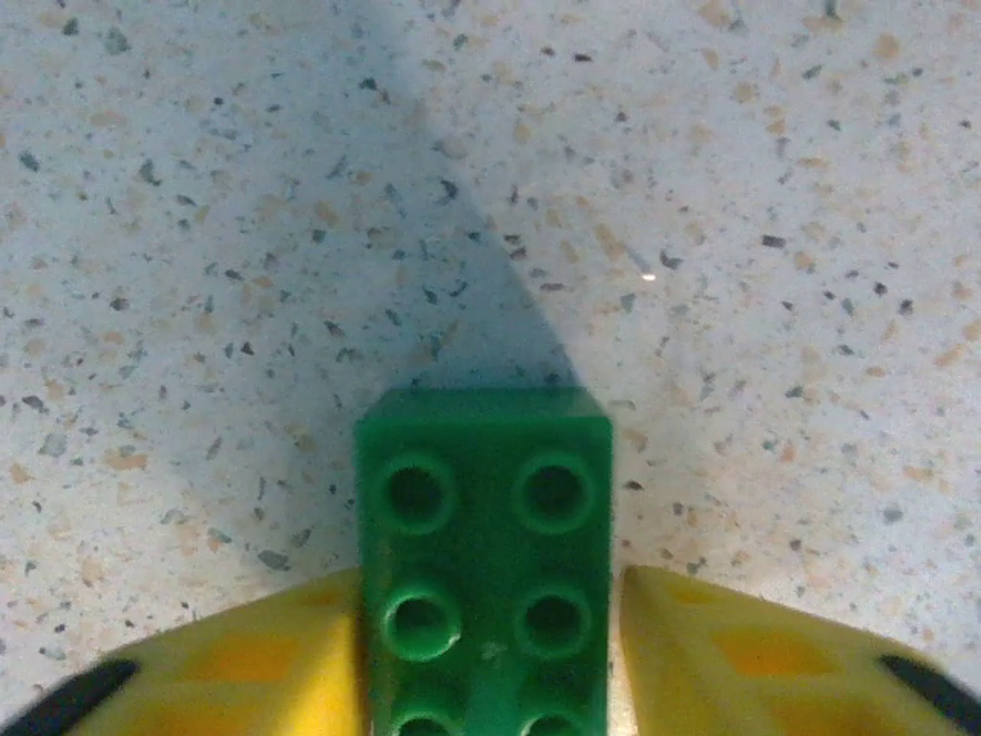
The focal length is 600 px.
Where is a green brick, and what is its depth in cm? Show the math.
Pixel: (485, 483)
Endpoints: (362, 562), (609, 562)
Span in the image = 609 - 362 = 247 px
True span: about 3.2 cm
Distance = focal length * true span / span in the image = 600 * 3.2 / 247 = 7.8 cm
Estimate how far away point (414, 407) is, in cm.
8.0
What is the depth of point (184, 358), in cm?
9.0
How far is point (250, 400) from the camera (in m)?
0.091
